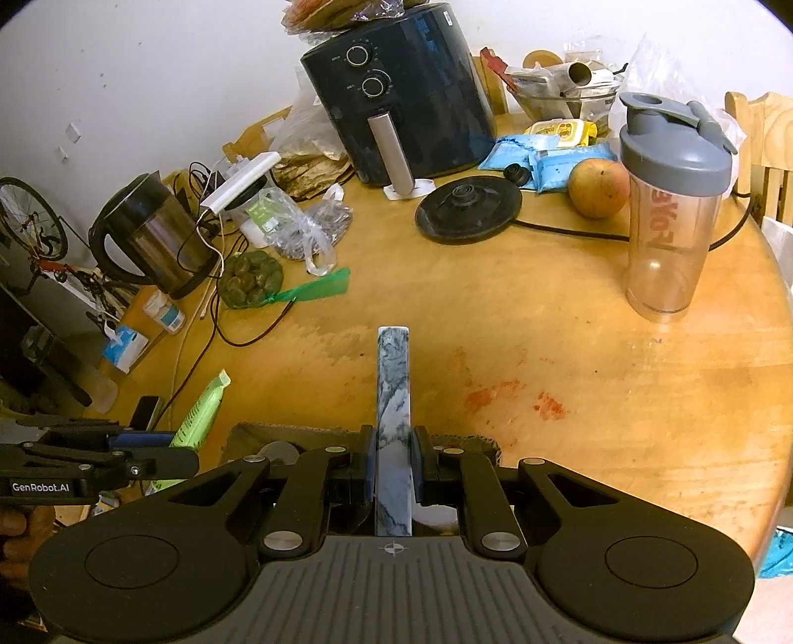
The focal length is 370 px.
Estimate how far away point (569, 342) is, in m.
0.314
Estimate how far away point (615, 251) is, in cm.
34.6
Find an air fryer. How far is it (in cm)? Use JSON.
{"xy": [402, 99], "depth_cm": 45.5}
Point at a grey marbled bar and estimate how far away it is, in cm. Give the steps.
Position in the image: (394, 397)
Edges: (376, 431), (411, 431)
Size in pixels = 411 − 376 = 35 px
True size ≈ 1.2 cm
Distance from the camera = focal length × true size / size in pixels = 370 × 1.2 / 35 = 12.7 cm
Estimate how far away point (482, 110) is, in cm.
50.5
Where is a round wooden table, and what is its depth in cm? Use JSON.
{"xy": [570, 347], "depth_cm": 31.1}
